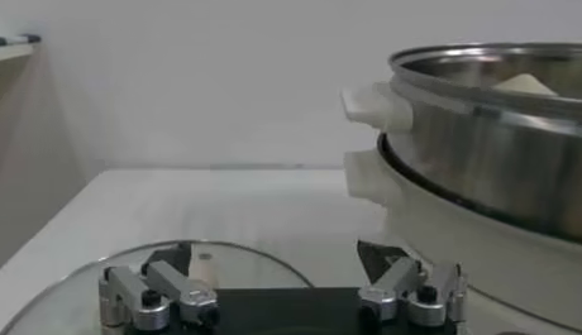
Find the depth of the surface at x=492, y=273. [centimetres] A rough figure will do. 27 centimeters.
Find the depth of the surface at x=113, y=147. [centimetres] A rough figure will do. 69 centimeters.
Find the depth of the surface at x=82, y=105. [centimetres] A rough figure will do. 66 centimeters.
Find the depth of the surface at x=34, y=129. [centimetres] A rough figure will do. 67 centimeters.
